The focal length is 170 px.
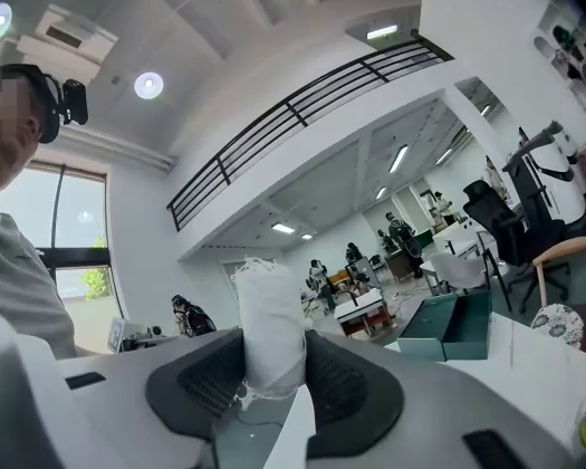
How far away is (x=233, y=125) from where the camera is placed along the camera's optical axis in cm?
280.0

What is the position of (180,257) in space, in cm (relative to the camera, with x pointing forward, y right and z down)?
(269.7, -206.8, 39.7)

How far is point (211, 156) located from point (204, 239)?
161.2 cm

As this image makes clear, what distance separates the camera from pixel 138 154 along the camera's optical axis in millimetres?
2621

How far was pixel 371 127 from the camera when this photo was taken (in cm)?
199.7

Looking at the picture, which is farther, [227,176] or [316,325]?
[316,325]

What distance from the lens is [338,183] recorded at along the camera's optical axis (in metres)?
3.86

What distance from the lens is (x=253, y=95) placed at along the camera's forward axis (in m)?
2.72

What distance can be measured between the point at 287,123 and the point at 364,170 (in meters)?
1.99

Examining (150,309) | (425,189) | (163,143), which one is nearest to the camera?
(150,309)

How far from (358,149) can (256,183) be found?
187.1cm

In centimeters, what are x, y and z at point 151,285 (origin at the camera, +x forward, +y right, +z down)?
(205.1, -221.2, 76.7)

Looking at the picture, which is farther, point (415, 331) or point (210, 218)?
point (210, 218)

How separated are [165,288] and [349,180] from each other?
4.42 m

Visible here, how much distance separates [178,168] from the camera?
3222 millimetres

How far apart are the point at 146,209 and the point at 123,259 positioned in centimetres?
120.0

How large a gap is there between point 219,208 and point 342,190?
3136 mm

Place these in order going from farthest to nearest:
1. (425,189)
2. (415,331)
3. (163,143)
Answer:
(425,189) → (163,143) → (415,331)

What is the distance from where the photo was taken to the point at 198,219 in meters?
2.58

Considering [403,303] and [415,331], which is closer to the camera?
[415,331]

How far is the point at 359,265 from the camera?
4.22 metres

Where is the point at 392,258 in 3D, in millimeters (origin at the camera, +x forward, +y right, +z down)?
(4049, 2554, 576)

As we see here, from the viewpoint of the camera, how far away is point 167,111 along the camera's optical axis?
285.2 centimetres
